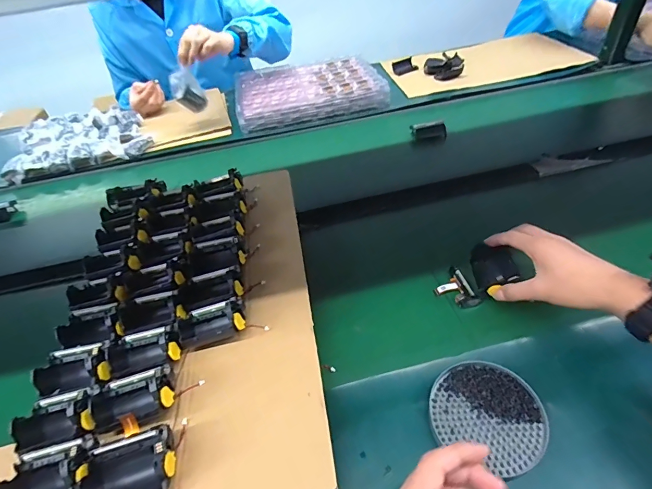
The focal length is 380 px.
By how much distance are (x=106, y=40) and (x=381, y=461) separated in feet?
4.202

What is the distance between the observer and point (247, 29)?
3.112 feet

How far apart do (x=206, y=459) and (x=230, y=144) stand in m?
0.691

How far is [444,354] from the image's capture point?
48.5 cm

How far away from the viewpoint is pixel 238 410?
400 millimetres

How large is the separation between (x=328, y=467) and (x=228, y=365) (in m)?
0.157

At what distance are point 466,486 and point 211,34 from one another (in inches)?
36.16

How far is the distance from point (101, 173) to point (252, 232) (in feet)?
1.645

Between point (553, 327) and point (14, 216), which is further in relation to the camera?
point (14, 216)

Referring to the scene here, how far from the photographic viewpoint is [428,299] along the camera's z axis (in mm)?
541

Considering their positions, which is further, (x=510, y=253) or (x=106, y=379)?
(x=510, y=253)

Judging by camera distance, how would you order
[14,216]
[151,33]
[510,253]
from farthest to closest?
[151,33] → [14,216] → [510,253]

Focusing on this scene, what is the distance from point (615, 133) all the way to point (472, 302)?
33.06 inches

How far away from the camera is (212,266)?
0.524 metres

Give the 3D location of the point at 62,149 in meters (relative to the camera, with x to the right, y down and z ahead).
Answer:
(-0.596, -0.215, 0.875)

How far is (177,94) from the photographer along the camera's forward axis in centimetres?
87.7

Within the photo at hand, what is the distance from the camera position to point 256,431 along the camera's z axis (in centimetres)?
38.3

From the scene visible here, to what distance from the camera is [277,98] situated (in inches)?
37.29

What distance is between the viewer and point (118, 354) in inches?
17.52

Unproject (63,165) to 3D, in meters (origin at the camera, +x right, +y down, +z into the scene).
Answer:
(-0.575, -0.173, 0.848)

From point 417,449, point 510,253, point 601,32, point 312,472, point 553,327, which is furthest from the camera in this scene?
point 601,32

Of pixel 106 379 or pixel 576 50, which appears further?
pixel 576 50

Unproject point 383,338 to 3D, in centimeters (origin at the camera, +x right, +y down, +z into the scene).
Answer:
(7.7, 12.5, 51.1)
